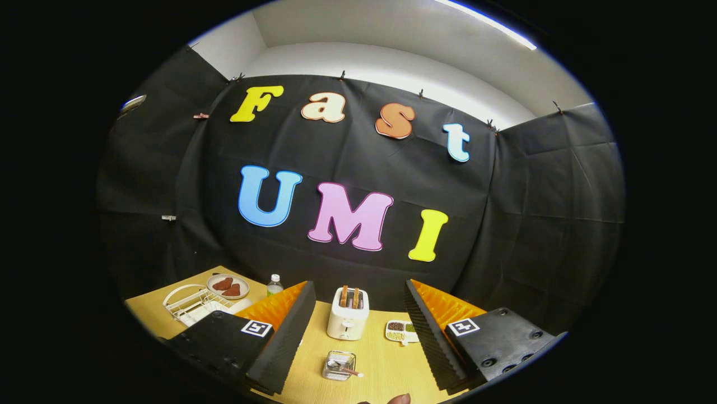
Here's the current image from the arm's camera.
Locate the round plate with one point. (228, 287)
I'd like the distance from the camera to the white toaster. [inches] 18.2 inches
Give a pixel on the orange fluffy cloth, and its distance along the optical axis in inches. not in the image
